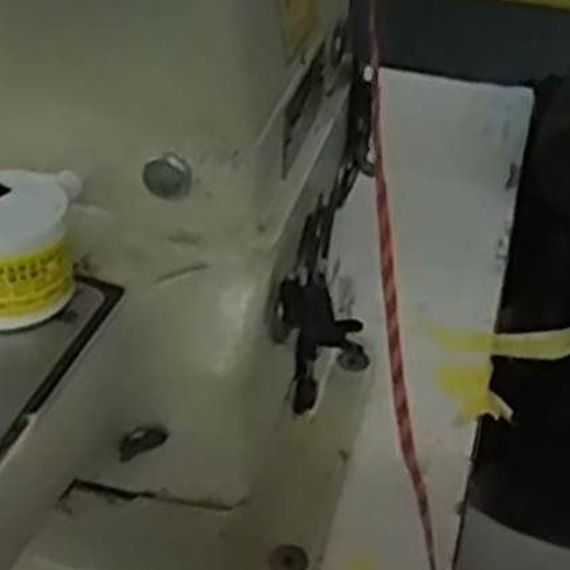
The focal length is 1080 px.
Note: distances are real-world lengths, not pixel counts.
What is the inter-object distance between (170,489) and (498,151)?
0.390 m

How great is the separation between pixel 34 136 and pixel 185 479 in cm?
12.5

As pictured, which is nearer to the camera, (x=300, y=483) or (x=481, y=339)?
(x=300, y=483)

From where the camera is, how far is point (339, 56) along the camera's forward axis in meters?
0.407

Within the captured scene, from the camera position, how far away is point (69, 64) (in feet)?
1.047

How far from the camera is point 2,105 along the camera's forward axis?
1.090 ft

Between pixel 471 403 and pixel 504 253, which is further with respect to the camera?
pixel 504 253

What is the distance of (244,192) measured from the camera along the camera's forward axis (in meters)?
0.330

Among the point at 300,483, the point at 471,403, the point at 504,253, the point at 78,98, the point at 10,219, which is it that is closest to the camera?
the point at 10,219

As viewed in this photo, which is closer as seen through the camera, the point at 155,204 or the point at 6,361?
the point at 6,361

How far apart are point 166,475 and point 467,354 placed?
21.2cm

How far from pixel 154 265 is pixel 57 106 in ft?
0.182

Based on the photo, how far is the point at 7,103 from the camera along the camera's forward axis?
1.087 ft

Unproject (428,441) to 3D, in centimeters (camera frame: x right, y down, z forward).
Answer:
(6.5, 7.1, 48.7)

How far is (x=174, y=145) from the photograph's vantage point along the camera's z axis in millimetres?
323

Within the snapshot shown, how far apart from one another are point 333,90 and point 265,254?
0.330 feet

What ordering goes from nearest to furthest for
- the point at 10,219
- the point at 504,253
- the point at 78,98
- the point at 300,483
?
1. the point at 10,219
2. the point at 78,98
3. the point at 300,483
4. the point at 504,253

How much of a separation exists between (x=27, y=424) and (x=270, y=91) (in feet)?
0.401

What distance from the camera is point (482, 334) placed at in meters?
0.548

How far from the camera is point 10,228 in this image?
291mm

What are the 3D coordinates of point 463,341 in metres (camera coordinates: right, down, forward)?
(0.091, 0.029, 0.547)

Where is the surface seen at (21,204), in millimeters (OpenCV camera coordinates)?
(-71, -22, 298)

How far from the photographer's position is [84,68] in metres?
0.318
